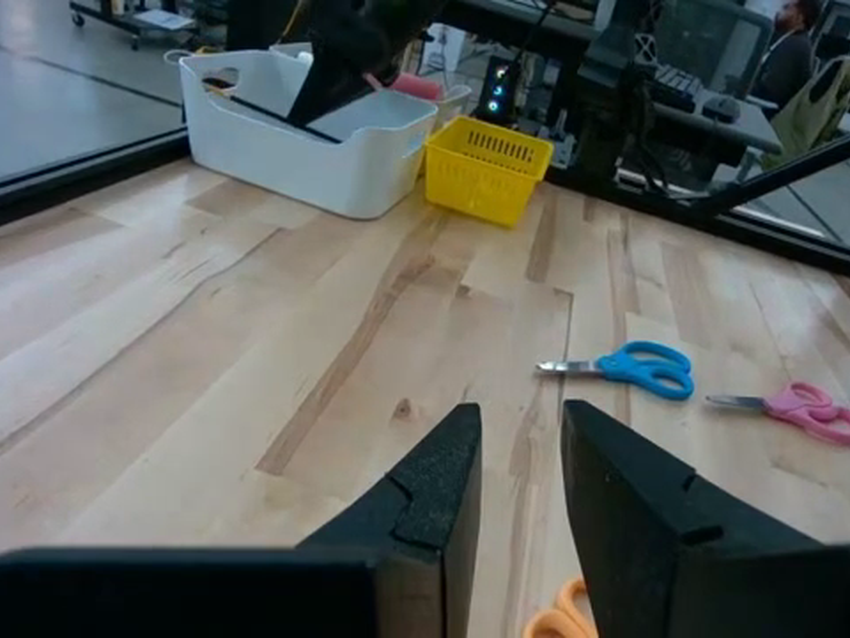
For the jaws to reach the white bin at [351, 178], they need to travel 0.11m to the left, 0.01m up and 0.37m forward.
